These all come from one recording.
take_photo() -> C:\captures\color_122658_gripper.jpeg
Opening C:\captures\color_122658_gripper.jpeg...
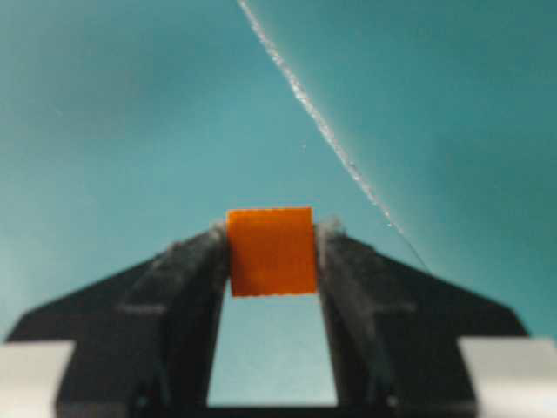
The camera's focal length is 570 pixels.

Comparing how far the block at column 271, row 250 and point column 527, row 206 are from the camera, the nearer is the block at column 271, row 250.
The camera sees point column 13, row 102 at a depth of 31.9 cm.
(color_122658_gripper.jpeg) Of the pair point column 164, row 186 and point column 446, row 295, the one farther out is point column 164, row 186.
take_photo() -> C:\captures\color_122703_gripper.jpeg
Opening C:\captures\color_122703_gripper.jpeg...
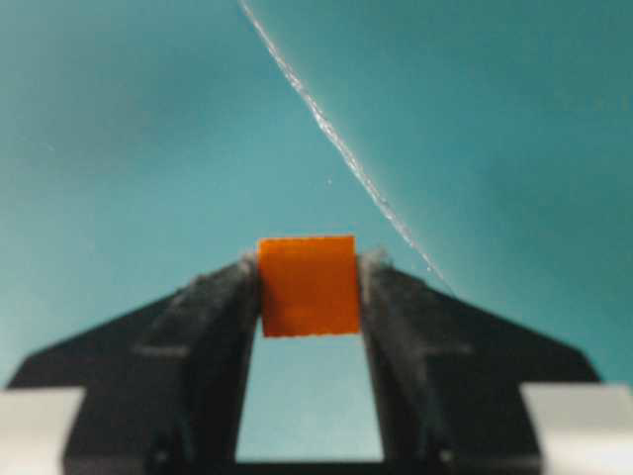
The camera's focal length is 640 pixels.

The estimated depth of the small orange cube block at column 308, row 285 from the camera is 15.3 cm.
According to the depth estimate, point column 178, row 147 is 33.0 cm from the camera.
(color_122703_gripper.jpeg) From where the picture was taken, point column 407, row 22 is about 32.2 cm away.
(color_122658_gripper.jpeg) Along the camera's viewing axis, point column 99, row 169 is 32.4 cm out.
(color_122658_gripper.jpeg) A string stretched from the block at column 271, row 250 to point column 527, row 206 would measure 22.6 cm.
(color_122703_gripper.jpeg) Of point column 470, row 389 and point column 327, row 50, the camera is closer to point column 470, row 389.
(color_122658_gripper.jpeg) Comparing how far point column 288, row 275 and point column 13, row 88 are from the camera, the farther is point column 13, row 88.
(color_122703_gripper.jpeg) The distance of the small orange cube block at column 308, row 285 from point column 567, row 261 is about 22.1 cm.
